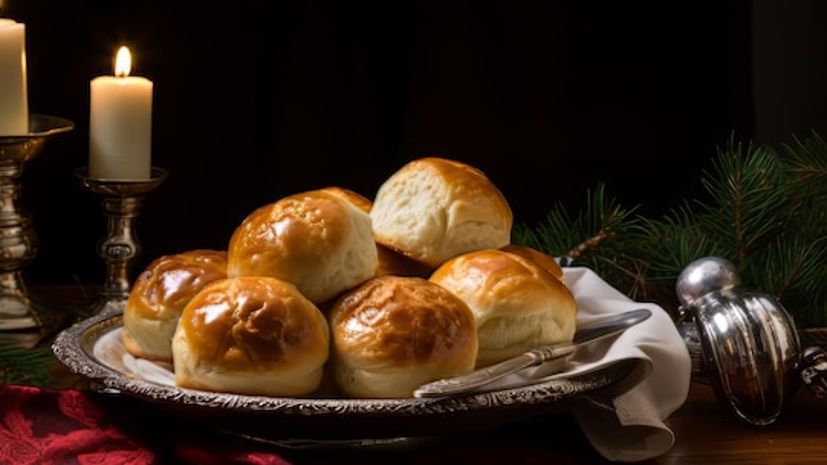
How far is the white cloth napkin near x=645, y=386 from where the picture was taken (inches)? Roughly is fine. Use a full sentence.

From where the picture was taken, the white cloth napkin near x=645, y=386 is about 50 inches away.

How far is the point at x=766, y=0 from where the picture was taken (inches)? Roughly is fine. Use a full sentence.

From where the picture was taken, the point at x=766, y=0 is about 71 inches away.

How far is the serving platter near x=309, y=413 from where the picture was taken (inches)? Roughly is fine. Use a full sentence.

From where the picture was taken, the serving platter near x=309, y=413 is about 45 inches away.

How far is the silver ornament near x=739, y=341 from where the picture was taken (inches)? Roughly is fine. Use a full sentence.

From where the picture was taken, the silver ornament near x=739, y=341 is about 50 inches away.

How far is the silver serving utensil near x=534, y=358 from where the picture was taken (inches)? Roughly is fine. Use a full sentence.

From where the picture was taken, the silver serving utensil near x=534, y=358 is about 48 inches away.

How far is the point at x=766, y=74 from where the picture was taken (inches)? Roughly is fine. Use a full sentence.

From where the picture was taken, the point at x=766, y=74 is about 71 inches away.

